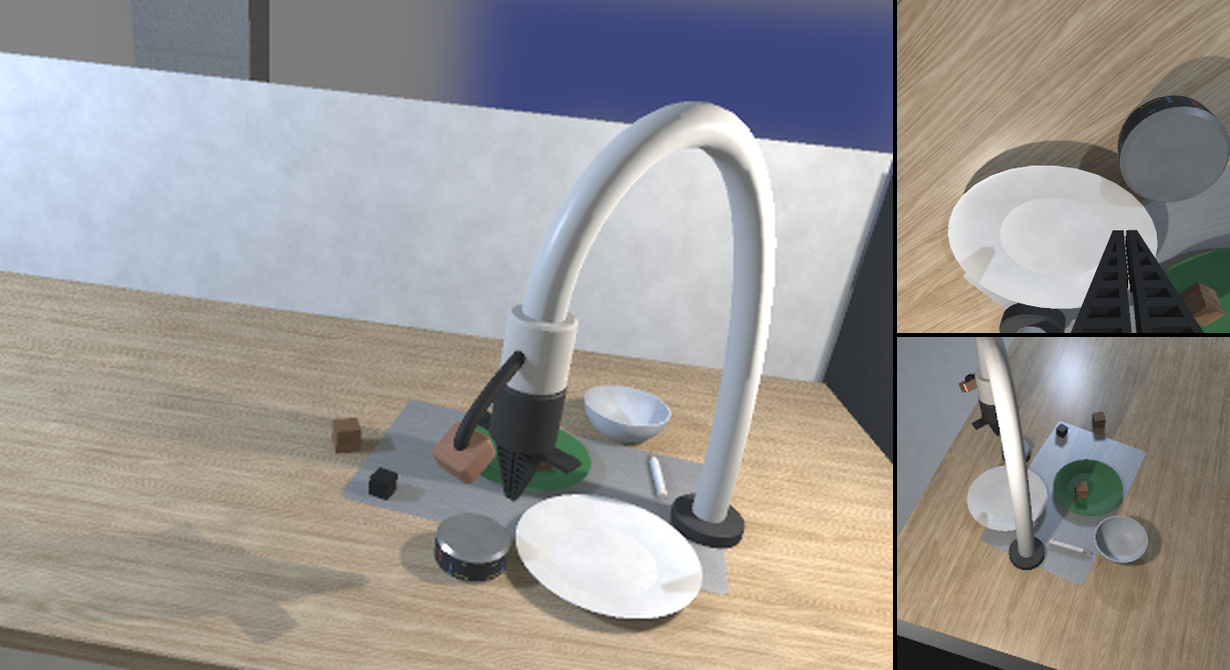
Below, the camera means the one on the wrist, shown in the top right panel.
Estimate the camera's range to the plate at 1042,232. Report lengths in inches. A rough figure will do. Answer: approximately 11 in
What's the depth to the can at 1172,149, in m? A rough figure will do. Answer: approximately 0.18 m
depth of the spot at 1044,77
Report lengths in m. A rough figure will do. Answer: approximately 0.20 m
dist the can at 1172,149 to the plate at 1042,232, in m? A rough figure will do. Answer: approximately 0.17 m
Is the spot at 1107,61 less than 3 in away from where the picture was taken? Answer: no
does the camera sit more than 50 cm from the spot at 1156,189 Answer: no
